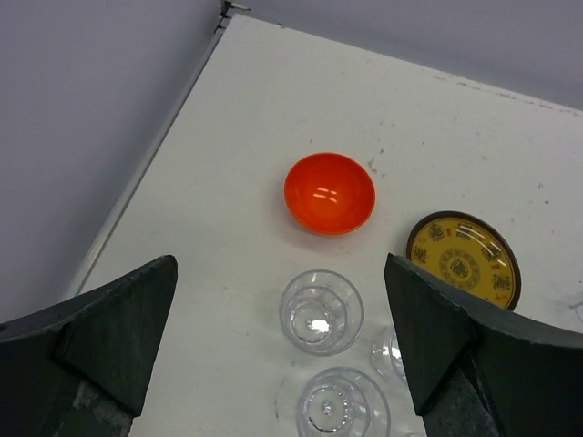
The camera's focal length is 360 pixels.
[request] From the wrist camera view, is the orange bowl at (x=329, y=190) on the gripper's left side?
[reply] nope
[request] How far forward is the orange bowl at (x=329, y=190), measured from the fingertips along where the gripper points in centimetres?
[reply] 25.9 cm or so.
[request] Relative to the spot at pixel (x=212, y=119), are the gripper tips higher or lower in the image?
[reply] The gripper tips are lower in the image.
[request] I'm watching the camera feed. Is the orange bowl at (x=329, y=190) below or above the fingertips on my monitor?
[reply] The orange bowl at (x=329, y=190) appears above the fingertips in the frame.
